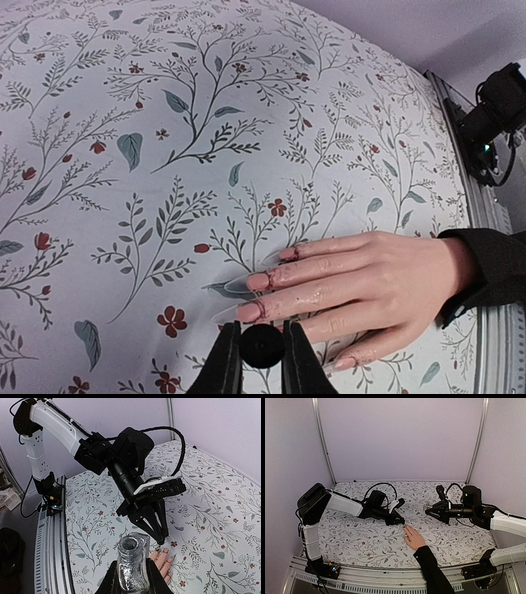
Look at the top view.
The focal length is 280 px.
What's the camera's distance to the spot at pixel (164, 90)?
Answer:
about 22.3 centimeters
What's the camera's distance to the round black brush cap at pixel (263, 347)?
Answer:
about 7.9 centimeters
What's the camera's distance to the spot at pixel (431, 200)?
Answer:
about 26.7 centimeters
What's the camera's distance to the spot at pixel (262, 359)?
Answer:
about 7.5 centimeters
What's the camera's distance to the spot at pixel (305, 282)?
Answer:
about 15.0 centimeters
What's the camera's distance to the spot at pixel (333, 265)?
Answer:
about 16.0 centimeters
